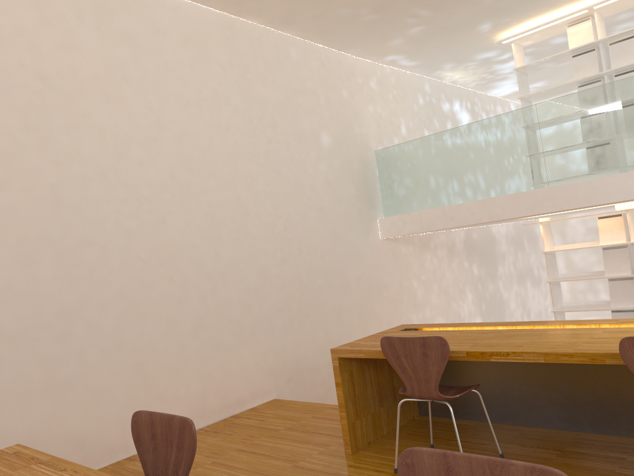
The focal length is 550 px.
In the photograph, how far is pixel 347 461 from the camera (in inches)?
120

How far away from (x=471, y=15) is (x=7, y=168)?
4.42 meters

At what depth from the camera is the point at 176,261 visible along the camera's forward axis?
4.13 m

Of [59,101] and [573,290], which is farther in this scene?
[573,290]

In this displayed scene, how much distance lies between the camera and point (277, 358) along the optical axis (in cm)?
475

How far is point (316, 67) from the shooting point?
5648 millimetres

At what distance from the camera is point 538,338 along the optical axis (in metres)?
2.65

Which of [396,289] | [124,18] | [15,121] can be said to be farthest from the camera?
[396,289]

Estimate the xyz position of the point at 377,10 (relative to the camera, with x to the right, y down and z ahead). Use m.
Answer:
(0.57, -2.14, 5.16)

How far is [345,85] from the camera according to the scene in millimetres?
5963

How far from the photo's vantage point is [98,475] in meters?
1.60

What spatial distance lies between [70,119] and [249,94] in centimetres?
169

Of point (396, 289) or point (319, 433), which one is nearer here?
point (319, 433)

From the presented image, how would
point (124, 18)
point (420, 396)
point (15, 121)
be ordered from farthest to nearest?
1. point (124, 18)
2. point (15, 121)
3. point (420, 396)

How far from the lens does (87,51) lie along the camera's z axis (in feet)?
12.5

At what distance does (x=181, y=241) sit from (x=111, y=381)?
1.12m

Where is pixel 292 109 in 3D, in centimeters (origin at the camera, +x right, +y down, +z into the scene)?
(-24, -124, 529)

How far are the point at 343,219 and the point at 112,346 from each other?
2723 mm

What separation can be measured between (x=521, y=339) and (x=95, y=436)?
2.68 metres

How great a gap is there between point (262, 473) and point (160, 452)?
1340 millimetres

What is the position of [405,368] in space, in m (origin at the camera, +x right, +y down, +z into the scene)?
(0.44, 0.65, 2.72)

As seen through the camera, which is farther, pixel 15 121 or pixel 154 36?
pixel 154 36

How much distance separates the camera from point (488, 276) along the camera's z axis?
7.90 m
